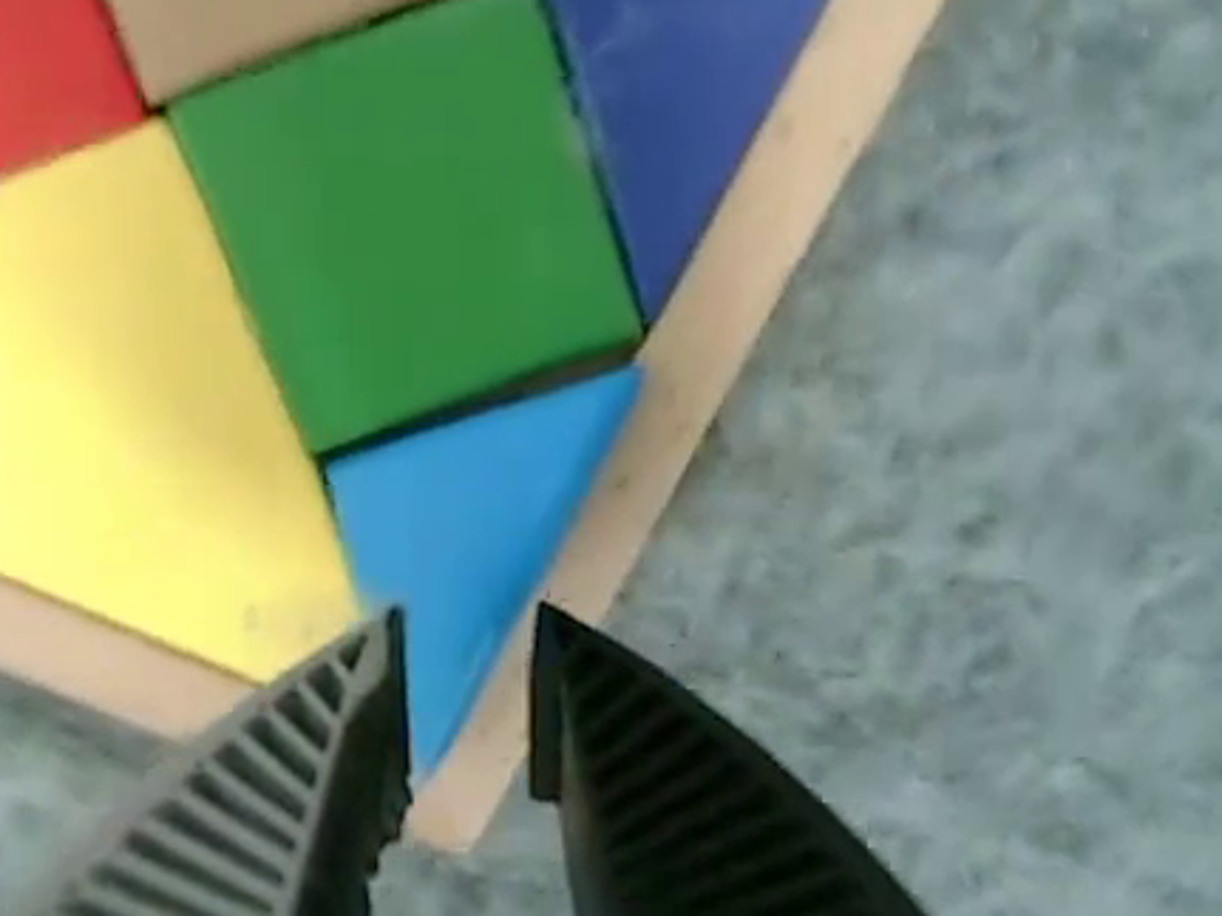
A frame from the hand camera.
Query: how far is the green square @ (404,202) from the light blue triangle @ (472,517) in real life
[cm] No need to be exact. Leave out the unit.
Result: 3
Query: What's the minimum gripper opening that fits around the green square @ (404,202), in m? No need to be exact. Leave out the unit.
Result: 0.04
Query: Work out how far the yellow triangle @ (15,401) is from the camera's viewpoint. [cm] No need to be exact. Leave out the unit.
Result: 13
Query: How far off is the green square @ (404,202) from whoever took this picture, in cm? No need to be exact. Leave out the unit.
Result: 12
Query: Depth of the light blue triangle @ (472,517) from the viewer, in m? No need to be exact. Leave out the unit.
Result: 0.13
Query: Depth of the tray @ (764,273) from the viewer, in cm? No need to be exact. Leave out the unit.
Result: 12
